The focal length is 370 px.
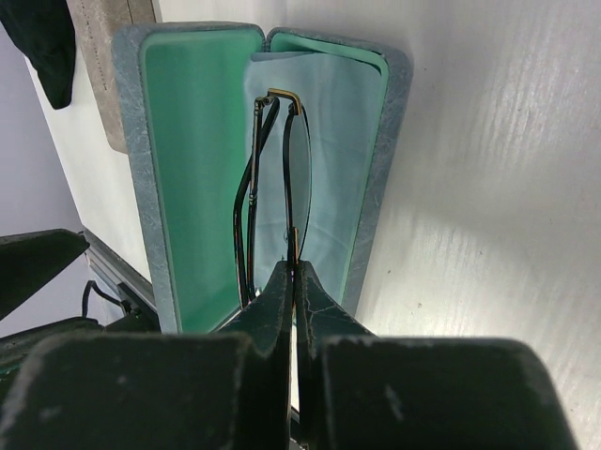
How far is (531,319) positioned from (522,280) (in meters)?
0.016

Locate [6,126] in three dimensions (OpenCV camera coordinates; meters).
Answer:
(-0.470, -0.160, 0.580)

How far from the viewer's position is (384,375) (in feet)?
0.105

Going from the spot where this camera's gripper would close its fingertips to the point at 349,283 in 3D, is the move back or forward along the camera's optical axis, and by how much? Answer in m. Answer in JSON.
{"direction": "forward", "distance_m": 0.031}

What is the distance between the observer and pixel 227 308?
0.737ft

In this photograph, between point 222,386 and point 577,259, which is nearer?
point 222,386

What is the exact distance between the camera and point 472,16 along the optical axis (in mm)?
115

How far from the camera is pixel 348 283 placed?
18.0cm

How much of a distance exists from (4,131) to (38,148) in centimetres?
5.0

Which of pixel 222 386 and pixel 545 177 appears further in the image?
pixel 545 177

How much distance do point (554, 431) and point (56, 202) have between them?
792 millimetres

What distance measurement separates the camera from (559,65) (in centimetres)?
10.4

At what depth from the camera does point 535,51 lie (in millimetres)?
107

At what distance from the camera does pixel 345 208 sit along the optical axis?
0.180 meters

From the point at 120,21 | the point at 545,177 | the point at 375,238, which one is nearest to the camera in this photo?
the point at 545,177

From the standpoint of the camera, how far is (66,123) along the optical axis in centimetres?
49.7

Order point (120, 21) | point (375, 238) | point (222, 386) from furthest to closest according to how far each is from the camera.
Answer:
point (120, 21)
point (375, 238)
point (222, 386)

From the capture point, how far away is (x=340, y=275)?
19.6 centimetres

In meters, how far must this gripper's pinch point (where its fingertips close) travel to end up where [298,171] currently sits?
0.040

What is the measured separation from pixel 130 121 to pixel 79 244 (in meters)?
0.063

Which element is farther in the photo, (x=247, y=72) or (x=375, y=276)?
(x=375, y=276)

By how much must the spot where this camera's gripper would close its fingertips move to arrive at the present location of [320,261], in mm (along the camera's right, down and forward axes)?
(13, 3, 59)

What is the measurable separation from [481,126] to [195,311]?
0.532 ft

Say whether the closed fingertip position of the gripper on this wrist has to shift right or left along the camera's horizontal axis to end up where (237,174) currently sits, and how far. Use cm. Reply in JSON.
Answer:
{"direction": "left", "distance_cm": 3.1}

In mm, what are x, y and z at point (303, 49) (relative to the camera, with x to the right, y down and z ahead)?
(1, -77, 157)

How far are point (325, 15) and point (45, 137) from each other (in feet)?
2.128

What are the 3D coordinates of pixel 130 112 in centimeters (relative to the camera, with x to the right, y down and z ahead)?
(-5.9, -4.0, 12.7)
